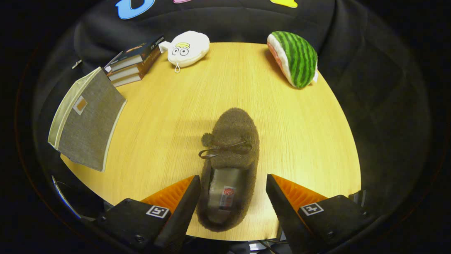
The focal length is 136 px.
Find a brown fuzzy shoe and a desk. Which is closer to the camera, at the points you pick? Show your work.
Brown fuzzy shoe: at (229, 164), depth: about 16.5 cm
Desk: at (305, 135), depth: about 27.5 cm
Comparison: 16.5 < 27.5
Answer: brown fuzzy shoe
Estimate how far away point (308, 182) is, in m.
0.22
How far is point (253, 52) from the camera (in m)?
0.49
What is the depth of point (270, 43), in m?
0.37
